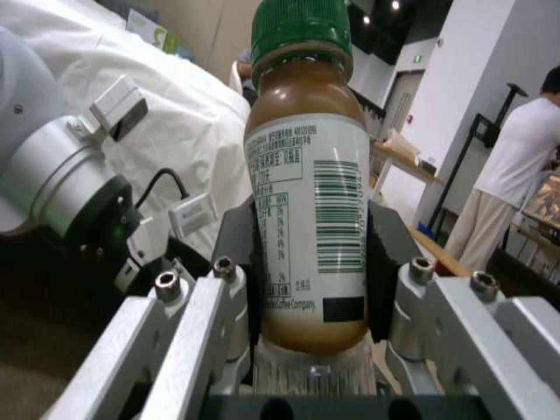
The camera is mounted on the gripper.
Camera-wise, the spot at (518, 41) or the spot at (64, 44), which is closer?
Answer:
the spot at (64, 44)
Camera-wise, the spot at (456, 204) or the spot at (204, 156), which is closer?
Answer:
the spot at (204, 156)
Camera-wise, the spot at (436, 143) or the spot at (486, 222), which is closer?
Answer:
the spot at (486, 222)
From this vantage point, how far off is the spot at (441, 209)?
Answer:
roughly 3.78 metres
